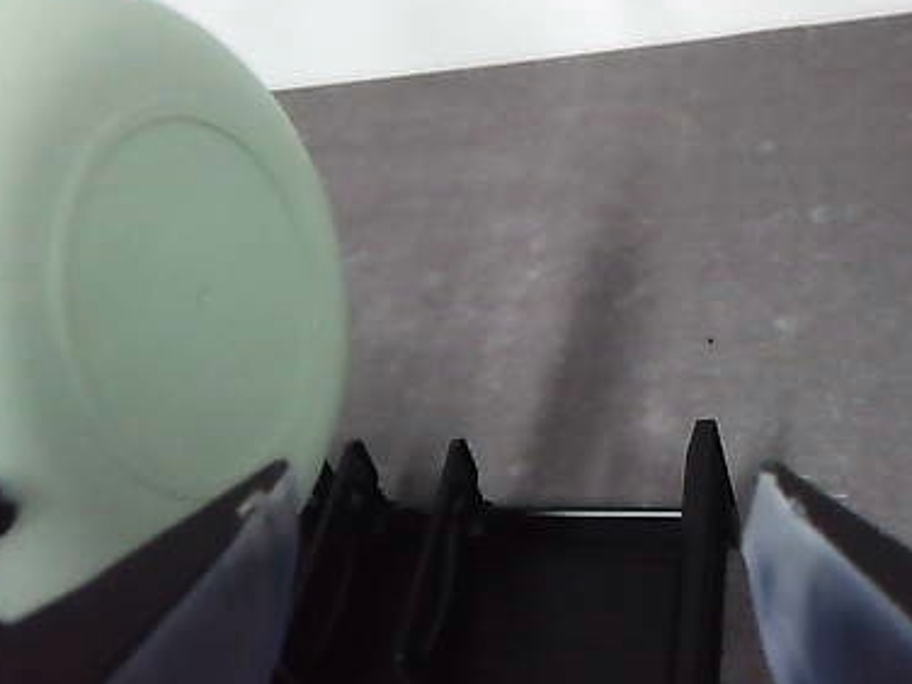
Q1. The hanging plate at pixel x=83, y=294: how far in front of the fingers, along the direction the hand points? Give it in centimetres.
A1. 16.6 centimetres.

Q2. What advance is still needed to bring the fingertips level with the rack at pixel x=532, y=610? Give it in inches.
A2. 11.4 inches.

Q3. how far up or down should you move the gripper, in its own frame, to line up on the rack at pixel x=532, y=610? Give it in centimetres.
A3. Down: 24.4 centimetres.

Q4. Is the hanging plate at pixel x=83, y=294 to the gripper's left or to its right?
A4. Left.

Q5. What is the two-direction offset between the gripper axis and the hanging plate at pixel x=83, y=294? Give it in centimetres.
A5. Left: 12.2 centimetres / down: 4.2 centimetres.

